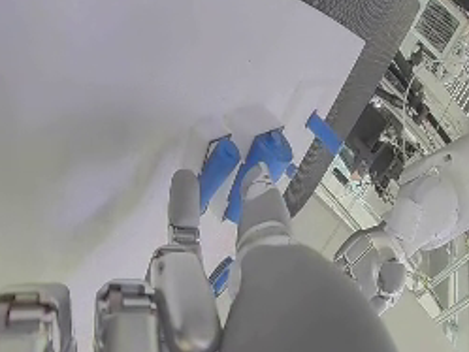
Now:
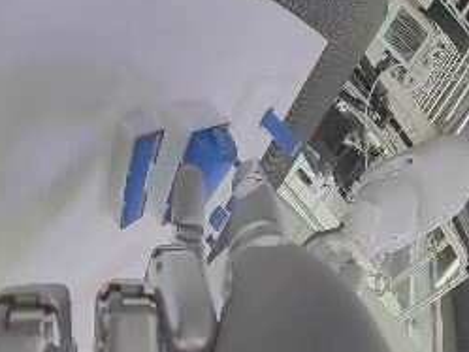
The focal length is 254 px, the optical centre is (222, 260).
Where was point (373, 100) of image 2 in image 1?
[410, 96]
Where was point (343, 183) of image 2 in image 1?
[380, 181]
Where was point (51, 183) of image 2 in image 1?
[132, 180]
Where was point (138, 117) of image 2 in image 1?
[208, 123]
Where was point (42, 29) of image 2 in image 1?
[136, 42]
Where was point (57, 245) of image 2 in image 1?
[129, 239]
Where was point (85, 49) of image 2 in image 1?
[169, 61]
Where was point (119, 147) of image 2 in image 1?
[191, 153]
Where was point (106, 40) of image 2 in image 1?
[186, 53]
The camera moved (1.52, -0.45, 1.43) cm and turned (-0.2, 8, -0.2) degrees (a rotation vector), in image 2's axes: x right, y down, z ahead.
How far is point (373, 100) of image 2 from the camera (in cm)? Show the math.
Same point in image 1: (410, 96)
Lens distortion: too large to triangulate
Depth ≈ 63.6 cm
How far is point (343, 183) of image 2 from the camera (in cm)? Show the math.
Same point in image 1: (380, 181)
Lens distortion: too large to triangulate
Depth ≈ 171.9 cm
